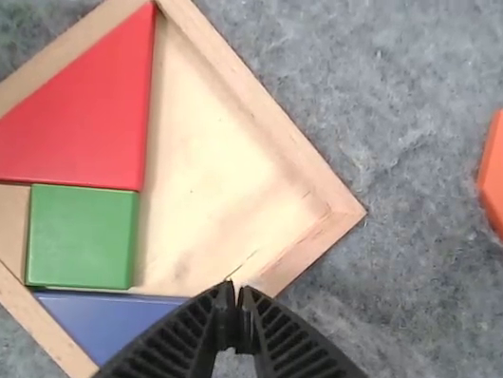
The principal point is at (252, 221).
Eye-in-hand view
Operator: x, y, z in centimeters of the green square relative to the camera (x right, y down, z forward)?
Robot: [-6.2, 0.5, 15.6]
